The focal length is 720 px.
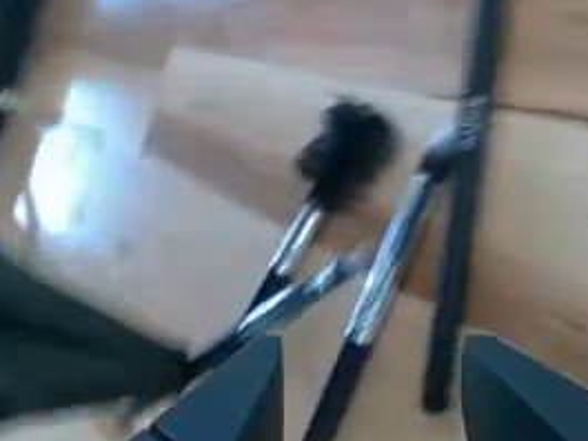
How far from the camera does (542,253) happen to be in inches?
5.27

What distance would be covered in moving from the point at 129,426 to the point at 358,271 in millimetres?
126

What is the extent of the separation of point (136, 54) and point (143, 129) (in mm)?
41

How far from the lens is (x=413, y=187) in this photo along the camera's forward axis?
0.537ft

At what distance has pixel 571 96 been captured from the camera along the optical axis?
13.5cm

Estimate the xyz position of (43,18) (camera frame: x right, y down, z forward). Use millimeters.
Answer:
(-151, -122, 441)

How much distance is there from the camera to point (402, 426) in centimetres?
15.4

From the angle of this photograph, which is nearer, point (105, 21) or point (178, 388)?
point (178, 388)

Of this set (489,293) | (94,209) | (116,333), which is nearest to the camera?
(489,293)

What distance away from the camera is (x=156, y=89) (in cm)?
29.0

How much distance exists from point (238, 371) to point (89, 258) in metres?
0.24

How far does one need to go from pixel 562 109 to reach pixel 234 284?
11.5 centimetres

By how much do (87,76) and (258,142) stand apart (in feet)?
0.56

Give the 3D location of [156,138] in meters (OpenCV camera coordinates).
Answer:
(-0.053, -0.032, 0.282)

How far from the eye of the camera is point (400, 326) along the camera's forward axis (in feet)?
0.53

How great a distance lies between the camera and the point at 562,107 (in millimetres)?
136

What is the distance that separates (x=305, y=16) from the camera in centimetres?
21.3

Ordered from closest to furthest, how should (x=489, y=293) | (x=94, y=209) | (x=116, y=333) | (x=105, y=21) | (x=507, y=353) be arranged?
(x=507, y=353) → (x=489, y=293) → (x=116, y=333) → (x=94, y=209) → (x=105, y=21)

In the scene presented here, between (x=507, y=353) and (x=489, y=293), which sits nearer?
(x=507, y=353)

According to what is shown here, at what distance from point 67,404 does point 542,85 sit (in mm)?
126

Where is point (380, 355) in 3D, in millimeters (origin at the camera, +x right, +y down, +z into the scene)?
(20, 31, 163)

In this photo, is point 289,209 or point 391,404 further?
point 289,209

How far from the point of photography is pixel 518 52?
14.7 centimetres
